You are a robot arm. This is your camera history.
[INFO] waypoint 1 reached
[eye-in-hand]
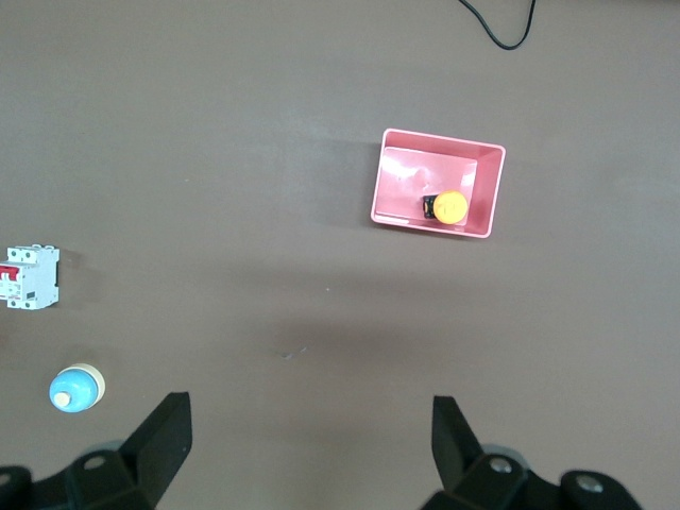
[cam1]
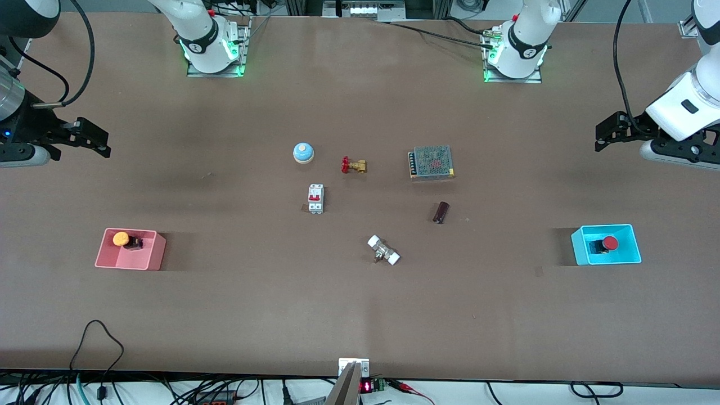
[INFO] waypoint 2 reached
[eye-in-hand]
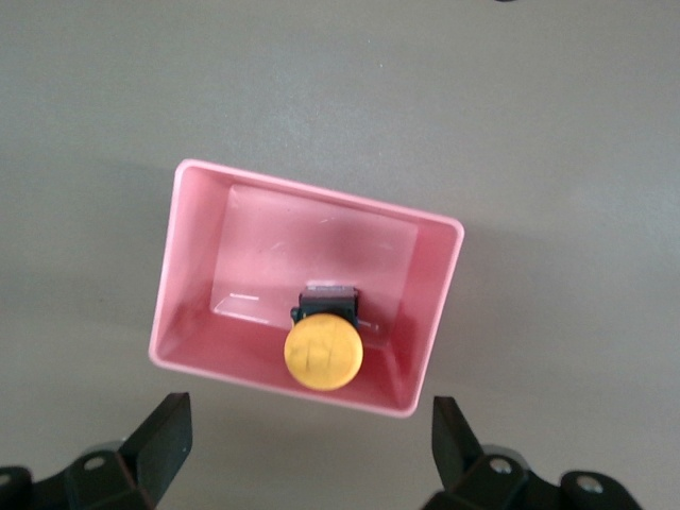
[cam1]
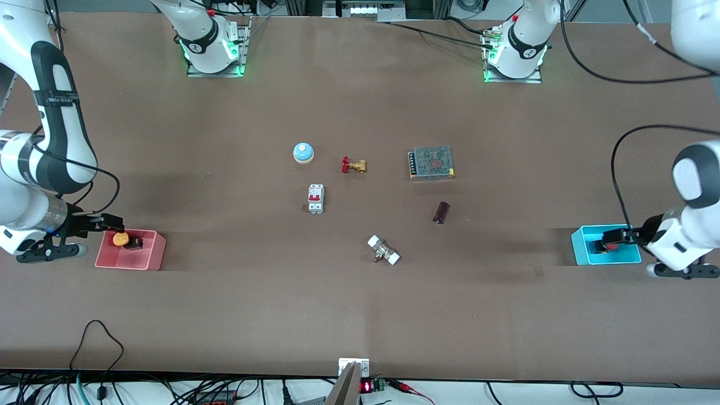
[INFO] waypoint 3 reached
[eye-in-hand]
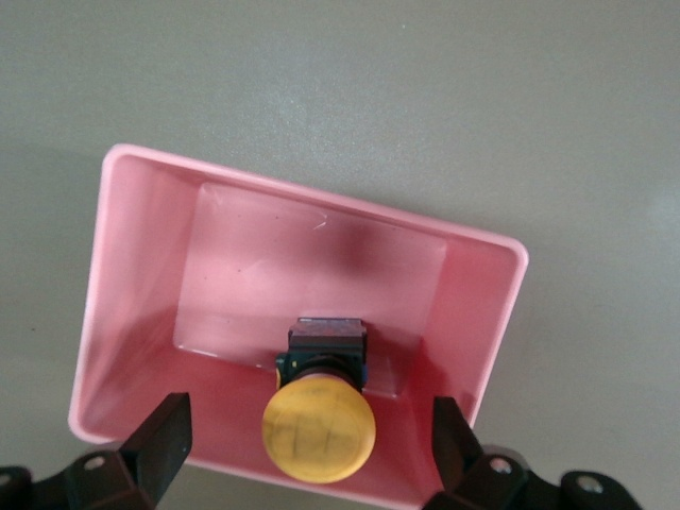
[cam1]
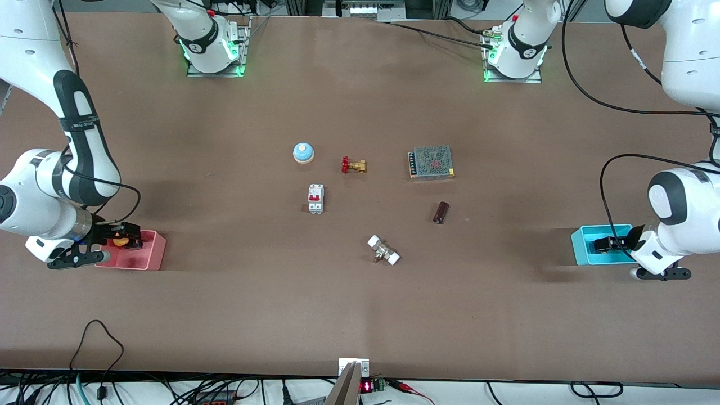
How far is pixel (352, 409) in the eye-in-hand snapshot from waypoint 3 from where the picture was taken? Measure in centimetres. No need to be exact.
14

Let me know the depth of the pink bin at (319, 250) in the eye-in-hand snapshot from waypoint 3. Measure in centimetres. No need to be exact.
21

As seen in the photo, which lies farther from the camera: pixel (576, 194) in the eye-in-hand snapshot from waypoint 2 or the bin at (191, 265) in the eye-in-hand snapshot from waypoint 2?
pixel (576, 194) in the eye-in-hand snapshot from waypoint 2

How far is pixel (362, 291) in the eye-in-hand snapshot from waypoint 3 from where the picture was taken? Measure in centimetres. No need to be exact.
21

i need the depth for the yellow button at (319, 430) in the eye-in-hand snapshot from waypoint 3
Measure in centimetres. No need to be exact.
14

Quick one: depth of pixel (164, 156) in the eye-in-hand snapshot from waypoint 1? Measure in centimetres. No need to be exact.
54

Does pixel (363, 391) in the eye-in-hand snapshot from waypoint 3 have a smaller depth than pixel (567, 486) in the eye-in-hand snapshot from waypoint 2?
no

